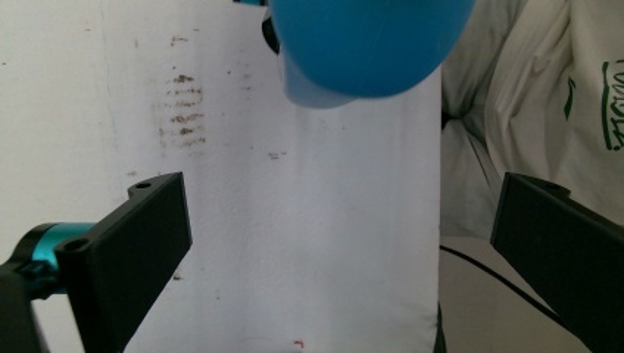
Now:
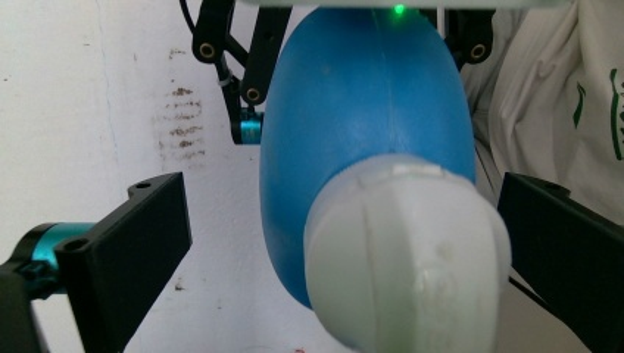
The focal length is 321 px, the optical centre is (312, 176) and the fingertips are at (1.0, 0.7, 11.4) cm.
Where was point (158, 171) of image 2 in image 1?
[157, 159]
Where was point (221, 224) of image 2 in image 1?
[221, 212]
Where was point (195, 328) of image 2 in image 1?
[192, 319]
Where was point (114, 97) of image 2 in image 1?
[114, 83]
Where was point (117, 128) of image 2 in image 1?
[116, 114]
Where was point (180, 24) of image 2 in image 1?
[183, 11]
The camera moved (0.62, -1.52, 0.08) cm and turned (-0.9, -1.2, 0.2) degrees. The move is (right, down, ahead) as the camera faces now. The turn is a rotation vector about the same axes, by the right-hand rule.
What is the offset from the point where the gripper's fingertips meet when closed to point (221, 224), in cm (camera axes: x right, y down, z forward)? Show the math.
Same point in image 1: (221, 212)
Lens distortion: small
With the camera's turn undone = (221, 212) rotated by (0.9, 1.2, -0.2) degrees = (228, 207)
Disparity in y = 207 - 224 = -17 px
Pixels from centre = 207 - 176 = 31 px
Depth = (focal length * move down - pixels from centre * move ahead) / disparity = (321 * (-1.52) - 31 * 0.08) / (-17) = (-487.92 - 2.48) / (-17) = -490.4 / (-17) = 28.8 cm
Right of the camera = (x - centre x) * depth / focal length = (221 - 312) * 28.8 / 321 = -8.2 cm
Down from the camera = (y - centre y) * depth / focal length = (224 - 176) * 28.8 / 321 = 4.3 cm
From the fingertips = (right, down, depth) - fingertips = (-8.2, 4.3, 28.8) - (1.0, 0.7, 11.4) = (-9.2, 3.6, 17.4) cm
Would closing now pinch that exact spot? no
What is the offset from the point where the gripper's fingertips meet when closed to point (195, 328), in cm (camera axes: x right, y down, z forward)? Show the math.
Same point in image 1: (192, 319)
Lens distortion: small
With the camera's turn undone = (192, 319) rotated by (0.9, 1.2, -0.2) degrees = (201, 312)
Disparity in y = 312 - 328 = -16 px
Pixels from centre = 312 - 176 = 136 px
Depth = (focal length * move down - pixels from centre * move ahead) / disparity = (321 * (-1.52) - 136 * 0.08) / (-16) = (-487.92 - 10.88) / (-16) = -498.8 / (-16) = 31.2 cm
Right of the camera ~ -11.5 cm
Down from the camera ~ 15.0 cm
From the fingertips = (right, down, depth) - fingertips = (-11.5, 15.0, 31.2) - (1.0, 0.7, 11.4) = (-12.5, 14.3, 19.8) cm
Would closing now pinch that exact spot? no
